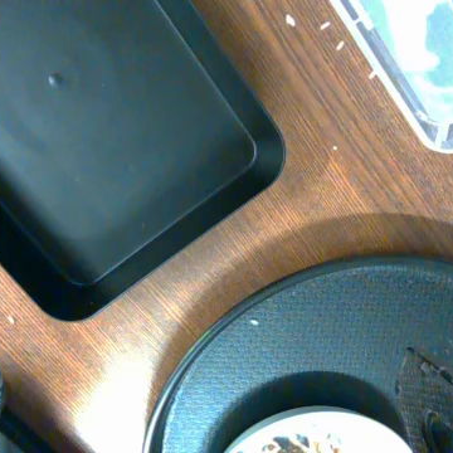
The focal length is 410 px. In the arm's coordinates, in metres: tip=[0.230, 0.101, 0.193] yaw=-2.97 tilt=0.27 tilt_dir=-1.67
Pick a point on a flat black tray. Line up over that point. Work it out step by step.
Flat black tray: pixel (64, 139)
Going straight down, the gripper lands at: (181, 219)
Offset right in the image ≈ -0.081 m
Offset up in the image ≈ 0.056 m
Image right, in the arm's axes = (cos(yaw), sin(yaw)) = (cos(-2.97), sin(-2.97)) = (-0.985, -0.171)
Image up, in the arm's axes = (-sin(yaw), cos(yaw)) = (0.171, -0.985)
Move = offset right × image right + offset up × image up = -0.081 × (-0.985, -0.171) + 0.056 × (0.171, -0.985) = (0.089, -0.041) m
New position = tip + move = (0.230, 0.101) + (0.089, -0.041) = (0.319, 0.060) m
Distance to move = √(0.089² + (-0.041)²) = 0.098 m
Lined up already (within 0.02 m)? 0.098 ≥ 0.02, so no
